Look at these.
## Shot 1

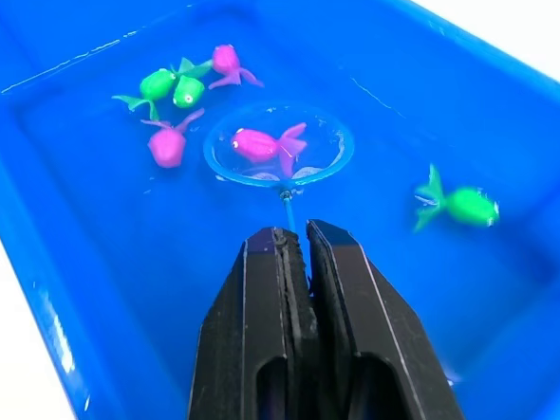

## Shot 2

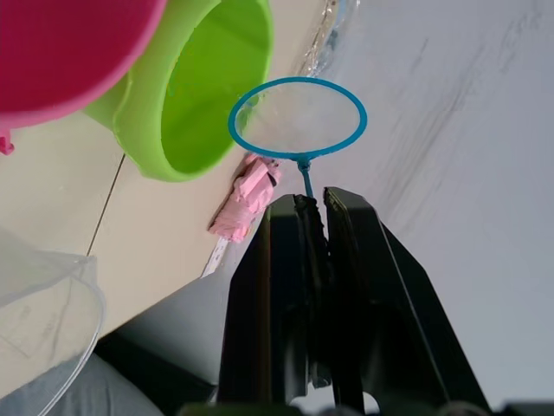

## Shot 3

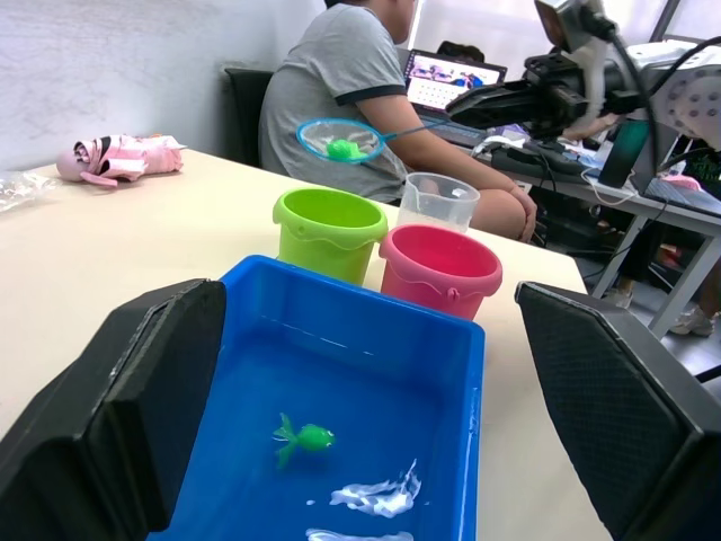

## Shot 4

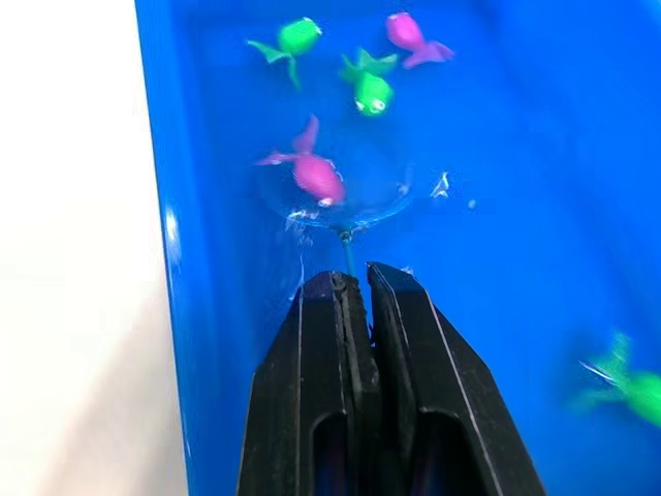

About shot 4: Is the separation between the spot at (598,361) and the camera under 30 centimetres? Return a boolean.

true

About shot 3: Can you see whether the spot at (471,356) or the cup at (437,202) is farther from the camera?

the cup at (437,202)

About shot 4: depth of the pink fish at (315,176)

about 16.2 centimetres

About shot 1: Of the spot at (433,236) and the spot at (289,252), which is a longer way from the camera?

the spot at (433,236)

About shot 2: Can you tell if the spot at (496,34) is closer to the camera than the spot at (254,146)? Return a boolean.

false

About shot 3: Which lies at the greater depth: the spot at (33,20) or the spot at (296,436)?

the spot at (33,20)

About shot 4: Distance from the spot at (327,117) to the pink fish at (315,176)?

about 4.0 centimetres

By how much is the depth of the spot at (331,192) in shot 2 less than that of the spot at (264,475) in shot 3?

18.1 centimetres

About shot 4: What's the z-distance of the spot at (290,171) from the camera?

about 17.2 centimetres

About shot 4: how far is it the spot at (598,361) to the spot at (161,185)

about 17.1 centimetres

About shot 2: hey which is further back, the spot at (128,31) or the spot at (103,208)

the spot at (103,208)

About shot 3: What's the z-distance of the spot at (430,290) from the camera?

about 39.1 centimetres

